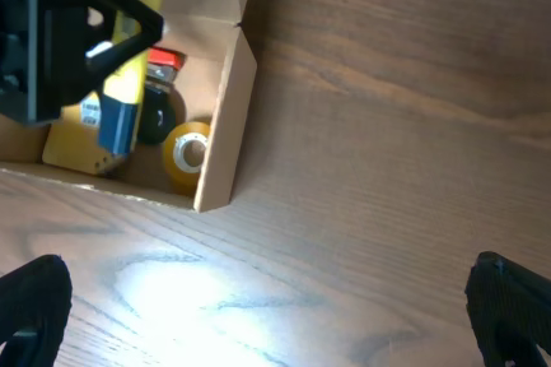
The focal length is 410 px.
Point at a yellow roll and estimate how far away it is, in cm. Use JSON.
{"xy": [188, 135], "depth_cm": 36.7}
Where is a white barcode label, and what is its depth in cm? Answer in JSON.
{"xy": [87, 119], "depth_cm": 38.3}
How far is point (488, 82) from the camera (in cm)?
36.1
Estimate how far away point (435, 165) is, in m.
0.358
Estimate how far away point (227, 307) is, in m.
0.365
